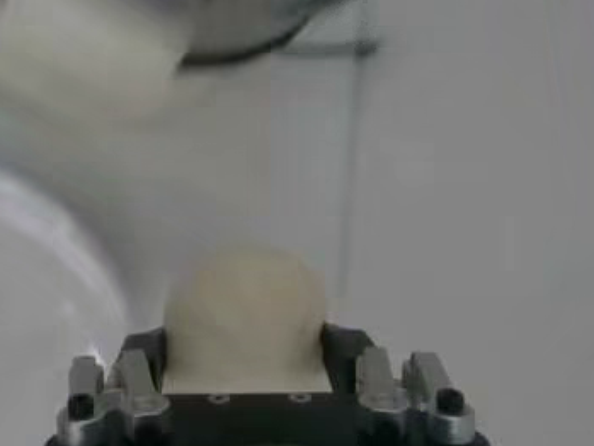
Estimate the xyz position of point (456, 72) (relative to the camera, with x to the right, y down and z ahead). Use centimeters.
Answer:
(19.0, -18.2, 70.4)

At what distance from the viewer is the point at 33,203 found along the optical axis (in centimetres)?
37.3

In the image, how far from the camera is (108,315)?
1.315 feet

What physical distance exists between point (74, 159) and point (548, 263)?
0.61 m

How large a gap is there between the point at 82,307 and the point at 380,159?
354 mm

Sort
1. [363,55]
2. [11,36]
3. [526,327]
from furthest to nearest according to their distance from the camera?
[526,327], [363,55], [11,36]

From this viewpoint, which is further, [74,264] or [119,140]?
[119,140]

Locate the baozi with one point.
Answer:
(245, 312)

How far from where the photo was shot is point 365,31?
622 millimetres

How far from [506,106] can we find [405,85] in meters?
0.17

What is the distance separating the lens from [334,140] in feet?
1.91

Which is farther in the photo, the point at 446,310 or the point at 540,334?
the point at 540,334

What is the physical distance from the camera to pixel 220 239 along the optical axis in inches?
19.42

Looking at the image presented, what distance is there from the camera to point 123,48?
24.7 cm

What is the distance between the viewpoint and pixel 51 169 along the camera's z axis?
16.10 inches

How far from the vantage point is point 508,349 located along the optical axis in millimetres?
704

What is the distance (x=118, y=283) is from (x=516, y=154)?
55.0 cm

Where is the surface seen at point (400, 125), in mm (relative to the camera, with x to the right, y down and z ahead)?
(112, -109, 640)
